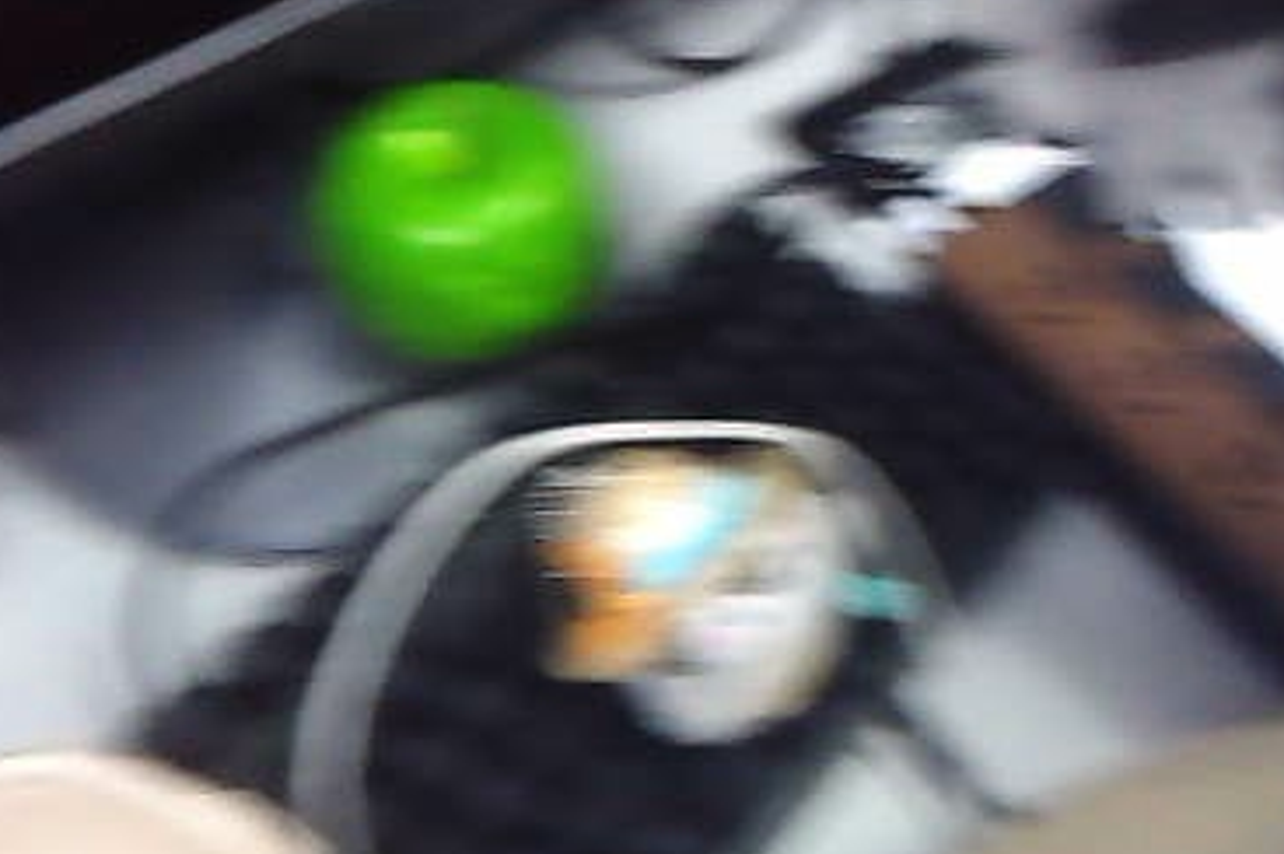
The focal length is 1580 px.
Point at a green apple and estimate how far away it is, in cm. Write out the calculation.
Location: (460, 215)
Edge pixels: (309, 222), (603, 222)
Apparent size = 603 - 309 = 294 px
Real size: about 8.3 cm
Distance from the camera = focal length * real size / apparent size = 1580 * 8.3 / 294 = 44.6 cm
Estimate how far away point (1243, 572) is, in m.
0.444
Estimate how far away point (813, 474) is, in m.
0.388
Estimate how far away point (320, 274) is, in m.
0.506
